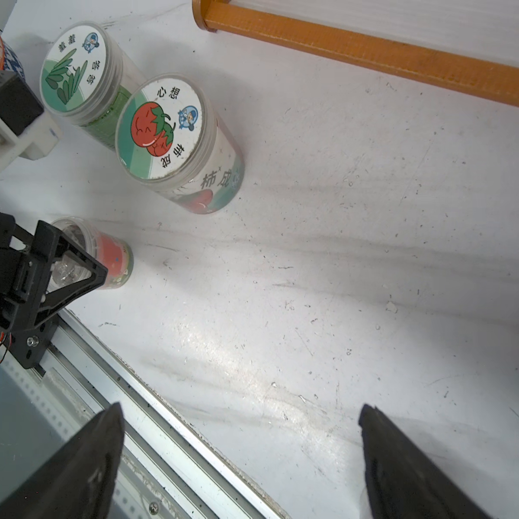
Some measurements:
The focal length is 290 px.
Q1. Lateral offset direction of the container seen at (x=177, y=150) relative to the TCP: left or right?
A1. left

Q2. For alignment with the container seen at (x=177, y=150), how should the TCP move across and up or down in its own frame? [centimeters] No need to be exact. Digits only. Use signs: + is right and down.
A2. -5, -6

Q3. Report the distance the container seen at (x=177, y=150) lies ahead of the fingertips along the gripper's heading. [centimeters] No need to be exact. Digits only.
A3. 16

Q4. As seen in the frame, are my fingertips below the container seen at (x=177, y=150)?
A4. yes

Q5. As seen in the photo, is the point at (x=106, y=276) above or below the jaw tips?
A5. above

